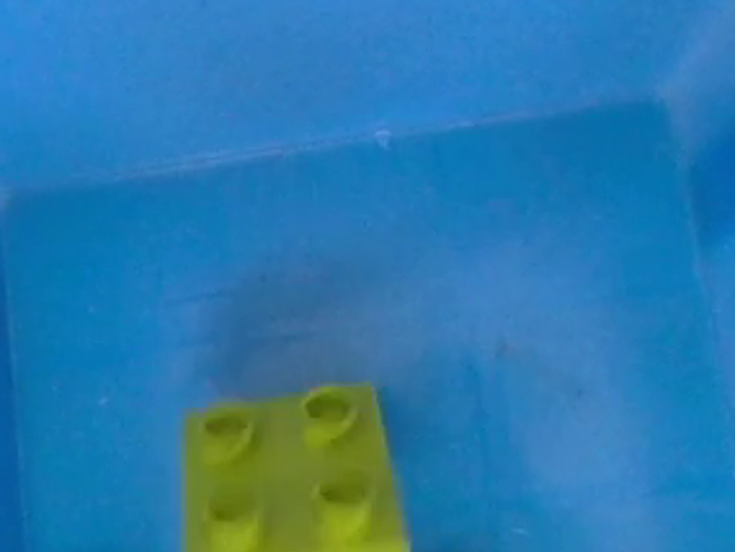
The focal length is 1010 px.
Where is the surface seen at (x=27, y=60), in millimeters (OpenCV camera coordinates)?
(-45, -28, 130)

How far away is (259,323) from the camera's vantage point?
0.591ft

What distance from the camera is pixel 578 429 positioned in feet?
0.571

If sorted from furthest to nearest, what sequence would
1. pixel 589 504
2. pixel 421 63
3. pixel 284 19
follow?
pixel 589 504
pixel 421 63
pixel 284 19

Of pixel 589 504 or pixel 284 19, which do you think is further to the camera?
pixel 589 504

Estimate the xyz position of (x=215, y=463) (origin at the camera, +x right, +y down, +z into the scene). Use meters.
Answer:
(-0.022, 0.026, 0.143)

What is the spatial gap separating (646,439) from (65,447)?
101 millimetres

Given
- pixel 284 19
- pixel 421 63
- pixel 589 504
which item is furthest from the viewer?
pixel 589 504

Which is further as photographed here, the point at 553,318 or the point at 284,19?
the point at 553,318

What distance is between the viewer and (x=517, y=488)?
0.174m

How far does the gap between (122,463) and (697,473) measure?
99 mm

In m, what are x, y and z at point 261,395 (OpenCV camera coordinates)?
(-0.019, 0.021, 0.178)

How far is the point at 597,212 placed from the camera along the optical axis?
0.179 metres

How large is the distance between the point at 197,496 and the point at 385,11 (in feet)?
0.233

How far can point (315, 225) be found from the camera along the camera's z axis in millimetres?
182

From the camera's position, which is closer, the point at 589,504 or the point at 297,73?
the point at 297,73

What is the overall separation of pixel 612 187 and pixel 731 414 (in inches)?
1.69

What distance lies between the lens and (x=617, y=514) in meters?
0.172

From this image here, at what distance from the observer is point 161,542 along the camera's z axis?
0.176 metres

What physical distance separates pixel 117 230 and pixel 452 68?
0.230 ft

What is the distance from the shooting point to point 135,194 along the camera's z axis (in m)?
0.185

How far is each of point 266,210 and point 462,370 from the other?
0.045m

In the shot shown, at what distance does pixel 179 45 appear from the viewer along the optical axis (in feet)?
0.434
